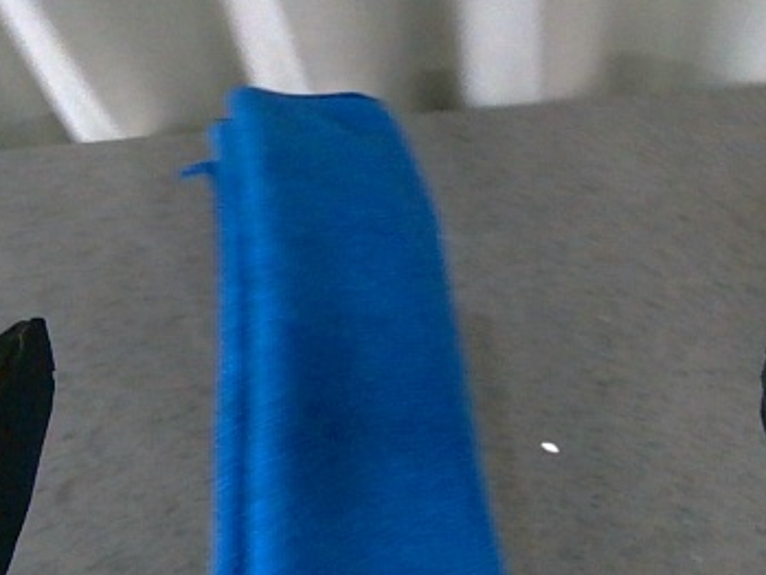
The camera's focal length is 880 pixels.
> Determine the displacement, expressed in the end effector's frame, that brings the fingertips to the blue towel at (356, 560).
3 mm to the right, 186 mm down, 109 mm forward
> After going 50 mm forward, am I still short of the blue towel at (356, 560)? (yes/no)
Yes
